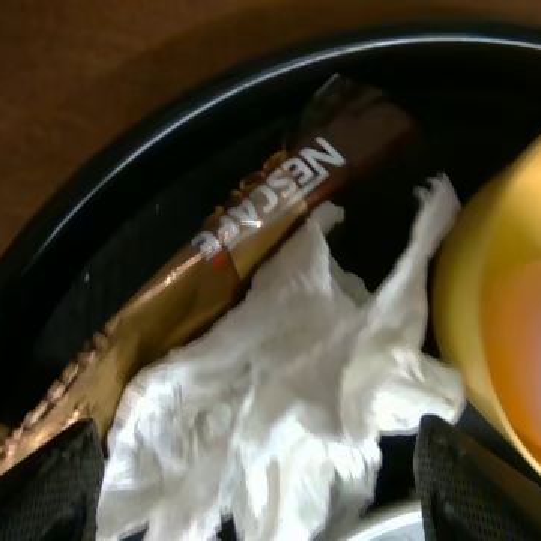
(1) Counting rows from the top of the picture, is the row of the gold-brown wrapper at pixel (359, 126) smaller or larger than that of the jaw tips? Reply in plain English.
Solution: The row number is smaller for the gold-brown wrapper at pixel (359, 126).
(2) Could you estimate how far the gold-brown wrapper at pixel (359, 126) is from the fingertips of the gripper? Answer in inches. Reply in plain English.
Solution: The distance separating the gold-brown wrapper at pixel (359, 126) from the fingertips is 3.8 in.
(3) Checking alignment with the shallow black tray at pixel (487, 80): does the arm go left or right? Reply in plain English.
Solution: With respect to the fingers, the shallow black tray at pixel (487, 80) is located on the right.
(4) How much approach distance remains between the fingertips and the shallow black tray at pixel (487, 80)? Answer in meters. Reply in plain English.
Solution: The fingertips would draw even with the shallow black tray at pixel (487, 80) after a forward move of 0.119 m.
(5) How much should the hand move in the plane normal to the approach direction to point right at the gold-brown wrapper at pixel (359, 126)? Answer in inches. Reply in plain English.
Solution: The alignment correction needed for the gold-brown wrapper at pixel (359, 126) in the gripper's frame is 1.1 in to the right and 1.8 in up.
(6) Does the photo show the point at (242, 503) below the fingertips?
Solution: Yes.
